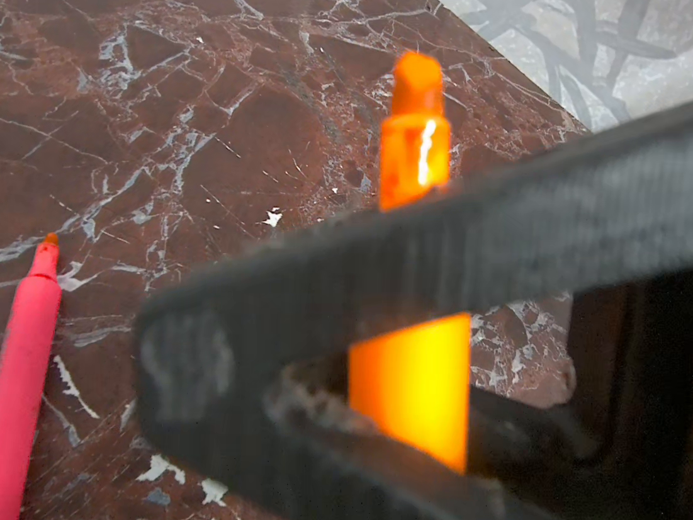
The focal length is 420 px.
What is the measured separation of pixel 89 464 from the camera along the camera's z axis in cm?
17.9

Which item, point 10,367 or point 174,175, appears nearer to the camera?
point 10,367

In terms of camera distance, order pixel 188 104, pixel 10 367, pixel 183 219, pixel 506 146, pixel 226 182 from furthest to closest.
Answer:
1. pixel 506 146
2. pixel 188 104
3. pixel 226 182
4. pixel 183 219
5. pixel 10 367

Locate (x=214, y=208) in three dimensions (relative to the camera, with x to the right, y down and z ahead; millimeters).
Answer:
(-75, -28, 261)

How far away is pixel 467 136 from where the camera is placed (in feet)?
1.27

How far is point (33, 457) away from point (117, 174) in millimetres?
140

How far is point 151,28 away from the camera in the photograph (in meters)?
0.33

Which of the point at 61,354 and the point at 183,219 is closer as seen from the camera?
the point at 61,354

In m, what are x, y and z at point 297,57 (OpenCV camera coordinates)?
(-0.038, -0.160, 0.370)

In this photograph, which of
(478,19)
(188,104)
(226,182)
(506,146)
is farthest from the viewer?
(478,19)

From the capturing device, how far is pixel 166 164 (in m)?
0.27

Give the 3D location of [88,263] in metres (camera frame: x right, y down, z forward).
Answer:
(-0.122, 0.002, 0.223)

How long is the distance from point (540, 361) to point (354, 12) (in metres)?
0.37

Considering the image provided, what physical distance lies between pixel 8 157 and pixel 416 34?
1.260 feet

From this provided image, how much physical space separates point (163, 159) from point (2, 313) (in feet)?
0.36

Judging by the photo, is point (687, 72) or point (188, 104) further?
point (687, 72)

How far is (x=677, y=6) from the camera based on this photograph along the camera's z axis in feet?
1.42

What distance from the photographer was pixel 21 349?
0.18 meters

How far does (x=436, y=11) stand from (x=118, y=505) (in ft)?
1.79

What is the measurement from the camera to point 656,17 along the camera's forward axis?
0.45 meters

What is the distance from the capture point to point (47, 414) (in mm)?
185

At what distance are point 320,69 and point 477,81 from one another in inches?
7.35

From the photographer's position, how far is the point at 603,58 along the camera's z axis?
1.654 feet
